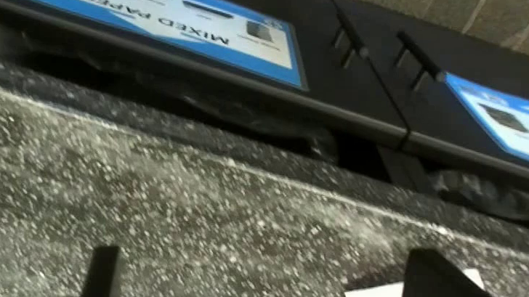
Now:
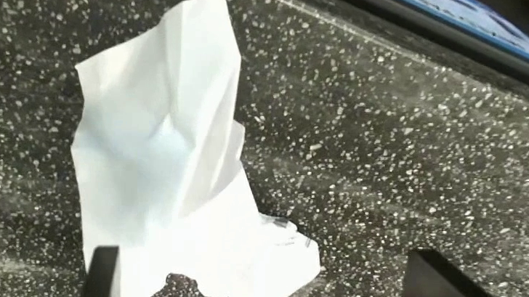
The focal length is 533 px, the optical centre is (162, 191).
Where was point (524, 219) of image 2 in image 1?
out of view
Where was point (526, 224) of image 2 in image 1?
out of view
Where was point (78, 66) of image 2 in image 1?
out of view
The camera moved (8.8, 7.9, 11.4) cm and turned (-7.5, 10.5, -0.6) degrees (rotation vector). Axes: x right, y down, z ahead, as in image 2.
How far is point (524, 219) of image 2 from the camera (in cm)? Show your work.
Match in image 1: out of view, so can't triangulate
Depth by eye ≈ 29.9 cm
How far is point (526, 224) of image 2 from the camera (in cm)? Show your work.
Match in image 1: out of view, so can't triangulate
Depth by eye ≈ 30.1 cm
